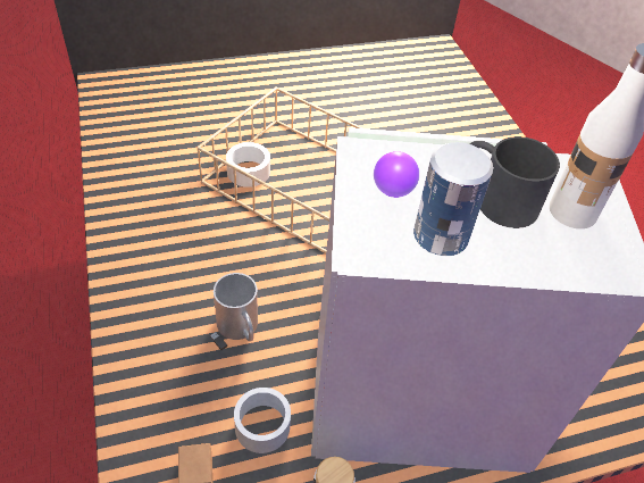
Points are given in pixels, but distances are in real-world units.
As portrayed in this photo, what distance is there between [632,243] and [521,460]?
0.46m

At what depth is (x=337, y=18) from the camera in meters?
1.85

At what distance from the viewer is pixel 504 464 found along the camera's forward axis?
108.6cm

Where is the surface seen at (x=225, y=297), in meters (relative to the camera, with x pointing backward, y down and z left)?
(-1.253, 0.106, 0.184)

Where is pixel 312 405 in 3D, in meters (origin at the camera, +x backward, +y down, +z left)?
(-1.164, 0.287, 0.016)

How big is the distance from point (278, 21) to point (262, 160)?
0.50 meters

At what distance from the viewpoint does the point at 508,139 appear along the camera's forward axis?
77.5 centimetres

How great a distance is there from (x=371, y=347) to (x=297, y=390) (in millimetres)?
384

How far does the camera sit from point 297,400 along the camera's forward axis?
1168 mm

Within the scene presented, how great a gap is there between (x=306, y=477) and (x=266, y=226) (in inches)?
21.78

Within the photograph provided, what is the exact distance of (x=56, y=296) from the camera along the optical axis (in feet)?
7.29

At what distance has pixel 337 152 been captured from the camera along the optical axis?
0.86 metres

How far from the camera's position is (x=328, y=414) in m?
0.98

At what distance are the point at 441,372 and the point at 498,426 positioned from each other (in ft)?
0.60

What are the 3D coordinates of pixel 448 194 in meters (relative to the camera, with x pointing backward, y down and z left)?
(-0.678, -0.049, -0.131)

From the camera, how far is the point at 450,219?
0.70 m

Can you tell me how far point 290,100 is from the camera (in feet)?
5.68
